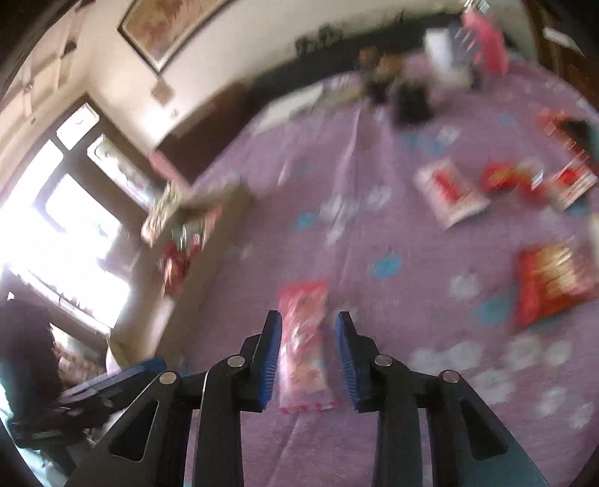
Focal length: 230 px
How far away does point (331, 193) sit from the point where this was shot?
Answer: 0.244 m
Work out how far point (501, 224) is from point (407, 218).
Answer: 0.084 m
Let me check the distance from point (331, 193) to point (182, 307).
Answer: 0.206 m
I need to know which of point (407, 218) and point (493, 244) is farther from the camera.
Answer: Point (407, 218)
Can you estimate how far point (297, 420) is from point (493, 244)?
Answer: 0.190 m
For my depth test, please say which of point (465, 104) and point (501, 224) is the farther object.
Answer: Point (465, 104)
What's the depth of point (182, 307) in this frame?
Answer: 0.223 m
